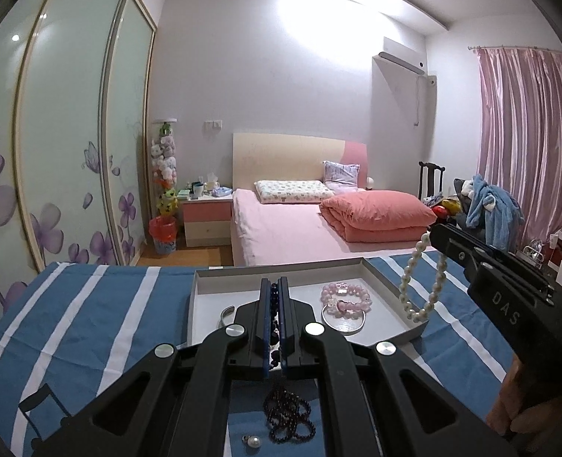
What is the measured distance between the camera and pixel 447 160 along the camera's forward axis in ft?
6.910

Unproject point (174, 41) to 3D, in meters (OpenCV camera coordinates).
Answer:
(-0.989, -1.767, 1.436)

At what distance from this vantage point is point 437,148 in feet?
7.399

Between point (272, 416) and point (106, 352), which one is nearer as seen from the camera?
point (272, 416)

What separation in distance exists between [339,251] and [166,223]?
1.435 m

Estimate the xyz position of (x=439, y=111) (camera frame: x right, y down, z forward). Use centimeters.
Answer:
(200.5, -145.9, 208.3)

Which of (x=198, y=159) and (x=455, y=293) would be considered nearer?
(x=455, y=293)

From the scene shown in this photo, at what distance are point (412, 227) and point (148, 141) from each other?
2187mm

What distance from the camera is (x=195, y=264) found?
166.6 centimetres

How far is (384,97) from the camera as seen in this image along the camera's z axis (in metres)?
2.111

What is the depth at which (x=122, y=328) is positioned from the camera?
23.7 centimetres

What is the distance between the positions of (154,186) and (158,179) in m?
0.114

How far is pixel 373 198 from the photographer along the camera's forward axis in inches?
51.26

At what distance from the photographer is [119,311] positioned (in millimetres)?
265

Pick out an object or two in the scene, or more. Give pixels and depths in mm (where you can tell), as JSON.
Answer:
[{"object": "beaded bracelet", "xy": [274, 313]}, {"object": "pink bead bracelet", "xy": [345, 302]}, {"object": "dark bead coil", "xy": [288, 421], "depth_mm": 160}, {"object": "worktop", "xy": [89, 313], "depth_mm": 241}, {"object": "pearl bracelet", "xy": [421, 279]}, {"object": "grey tray", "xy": [201, 305], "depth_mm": 310}]

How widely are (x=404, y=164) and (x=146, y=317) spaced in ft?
9.634

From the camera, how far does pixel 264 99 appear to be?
188.2cm

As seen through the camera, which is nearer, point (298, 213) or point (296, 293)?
point (296, 293)
